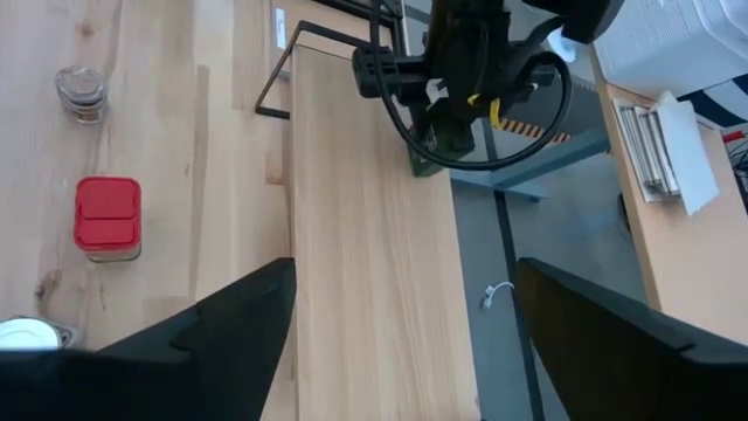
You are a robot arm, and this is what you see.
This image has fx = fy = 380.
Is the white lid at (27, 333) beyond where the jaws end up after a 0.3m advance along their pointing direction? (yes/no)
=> no
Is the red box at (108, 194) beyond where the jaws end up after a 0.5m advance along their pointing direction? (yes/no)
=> no
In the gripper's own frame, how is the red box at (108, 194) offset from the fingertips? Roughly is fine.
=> The gripper should go 25cm left, 5cm down and 22cm forward.
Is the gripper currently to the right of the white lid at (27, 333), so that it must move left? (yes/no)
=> yes
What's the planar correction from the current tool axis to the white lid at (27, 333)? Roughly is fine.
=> Move 26cm left and 12cm down.
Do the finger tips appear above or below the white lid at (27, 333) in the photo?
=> In the photo, the finger tips are above the white lid at (27, 333).
